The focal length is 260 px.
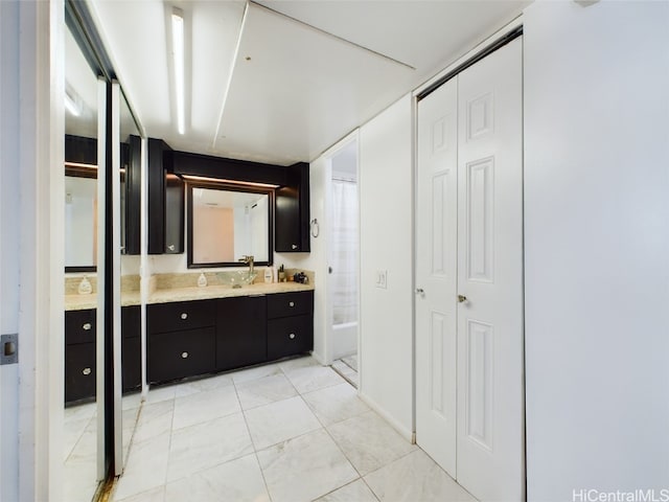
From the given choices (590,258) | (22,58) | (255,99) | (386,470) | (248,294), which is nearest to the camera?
(22,58)

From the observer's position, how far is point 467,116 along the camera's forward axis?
1.41 m

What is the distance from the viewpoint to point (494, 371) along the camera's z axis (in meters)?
1.29

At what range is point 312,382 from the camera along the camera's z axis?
2600 millimetres

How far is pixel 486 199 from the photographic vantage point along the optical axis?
4.35 feet

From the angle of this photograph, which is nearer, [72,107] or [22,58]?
[22,58]

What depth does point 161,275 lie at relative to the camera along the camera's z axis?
2934 mm

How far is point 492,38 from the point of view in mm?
1293

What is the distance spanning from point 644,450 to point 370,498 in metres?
1.17

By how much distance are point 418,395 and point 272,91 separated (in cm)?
223

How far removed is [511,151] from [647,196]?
1.65 ft

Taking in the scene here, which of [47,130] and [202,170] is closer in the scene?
[47,130]

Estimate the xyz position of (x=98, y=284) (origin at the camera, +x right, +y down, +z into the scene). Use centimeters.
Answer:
(-120, 17, 135)

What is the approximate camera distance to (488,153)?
1.31 metres

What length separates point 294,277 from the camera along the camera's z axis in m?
3.56

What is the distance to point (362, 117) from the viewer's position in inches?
85.5

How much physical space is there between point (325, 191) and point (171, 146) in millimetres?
1654

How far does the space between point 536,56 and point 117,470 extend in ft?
9.72

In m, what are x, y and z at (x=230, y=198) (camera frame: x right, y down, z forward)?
(-1.28, -0.65, 3.26)

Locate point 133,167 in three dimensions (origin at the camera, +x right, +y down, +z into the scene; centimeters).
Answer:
(-155, -64, 204)

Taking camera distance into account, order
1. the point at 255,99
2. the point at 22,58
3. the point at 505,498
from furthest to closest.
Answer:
1. the point at 255,99
2. the point at 505,498
3. the point at 22,58

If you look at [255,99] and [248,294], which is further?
[248,294]

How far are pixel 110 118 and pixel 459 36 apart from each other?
1906mm
